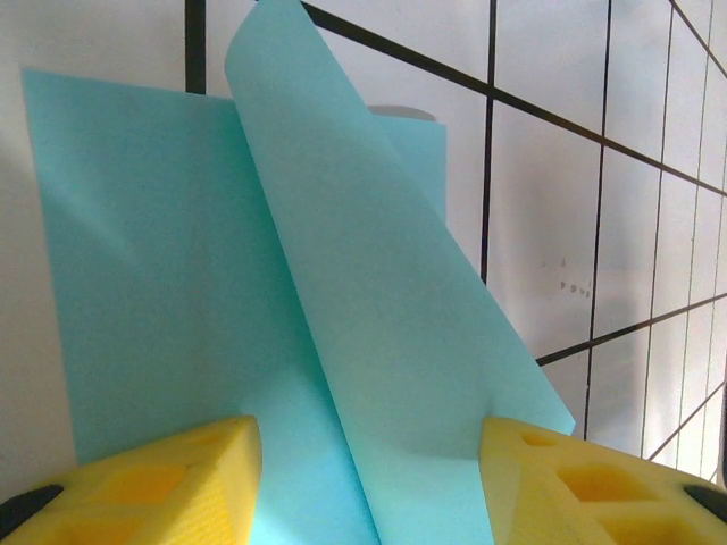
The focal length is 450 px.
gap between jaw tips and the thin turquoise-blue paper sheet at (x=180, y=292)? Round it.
5 cm.
